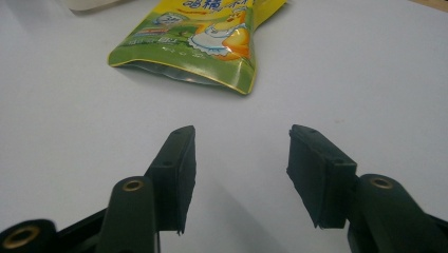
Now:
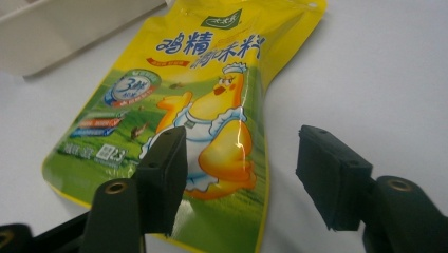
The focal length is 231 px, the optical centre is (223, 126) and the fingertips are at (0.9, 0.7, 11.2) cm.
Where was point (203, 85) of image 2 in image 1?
[219, 19]
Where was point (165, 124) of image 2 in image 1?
[199, 31]
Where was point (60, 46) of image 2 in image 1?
out of view
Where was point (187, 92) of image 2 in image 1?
[210, 21]
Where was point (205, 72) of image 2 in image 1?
[220, 14]
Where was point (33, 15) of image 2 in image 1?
out of view
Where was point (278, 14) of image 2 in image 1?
out of view
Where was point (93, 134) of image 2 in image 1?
[151, 34]
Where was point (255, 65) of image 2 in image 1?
[252, 7]
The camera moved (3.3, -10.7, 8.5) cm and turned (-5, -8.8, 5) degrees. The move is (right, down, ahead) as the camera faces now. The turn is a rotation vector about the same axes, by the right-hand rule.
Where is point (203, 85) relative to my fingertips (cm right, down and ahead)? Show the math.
In image 1: (219, 19)
Lens distortion: small
Without the rotation = (219, 19) rotated by (5, 8.8, -5) degrees = (245, -8)
Shift in y = -8 − 85 = -93 px
Pixels from centre = -8 − 126 = -134 px
Depth = (focal length × move down − pixels from centre × move ahead) / shift = (231 × (-10.7) − (-134) × 8.5) / (-93) = (-2471.7 − (-1139)) / (-93) = -1332.7 / (-93) = 14.3 cm
Right of the camera = (x − centre x) × depth / focal length = (203 − 223) × 14.3 / 231 = -1.2 cm
Down from the camera = (y − centre y) × depth / focal length = (85 − 126) × 14.3 / 231 = -2.5 cm
From the fingertips = (right, down, depth) − fingertips = (-1.2, -2.5, 14.3) − (0.9, 0.7, 11.2) = (-2.1, -3.2, 3.1) cm
Between the fingers? no
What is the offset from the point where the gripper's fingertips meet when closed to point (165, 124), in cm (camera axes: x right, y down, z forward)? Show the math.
In image 1: (199, 31)
Lens distortion: small
Without the rotation = (199, 31) rotated by (5, 8.8, -5) degrees = (225, 8)
Shift in y = 8 − 124 = -116 px
Pixels from centre = 8 − 126 = -118 px
Depth = (focal length × move down − pixels from centre × move ahead) / shift = (231 × (-10.7) − (-118) × 8.5) / (-116) = (-2471.7 − (-1003)) / (-116) = -1468.7 / (-116) = 12.7 cm
Right of the camera = (x − centre x) × depth / focal length = (165 − 223) × 12.7 / 231 = -3.2 cm
Down from the camera = (y − centre y) × depth / focal length = (124 − 126) × 12.7 / 231 = -0.1 cm
From the fingertips = (right, down, depth) − fingertips = (-3.2, -0.1, 12.7) − (0.9, 0.7, 11.2) = (-4.1, -0.8, 1.5) cm
Between the fingers? no
